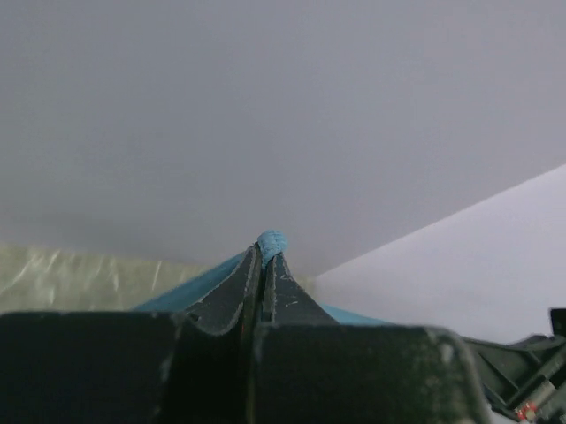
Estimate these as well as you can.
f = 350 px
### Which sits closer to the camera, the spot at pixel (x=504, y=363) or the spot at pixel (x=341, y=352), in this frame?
the spot at pixel (x=341, y=352)

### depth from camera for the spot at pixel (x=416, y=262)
about 84.9 centimetres

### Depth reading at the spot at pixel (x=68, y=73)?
about 29.5 centimetres

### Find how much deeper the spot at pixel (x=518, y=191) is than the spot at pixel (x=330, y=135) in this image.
about 28.4 centimetres

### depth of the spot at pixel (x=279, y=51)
about 32.0 centimetres

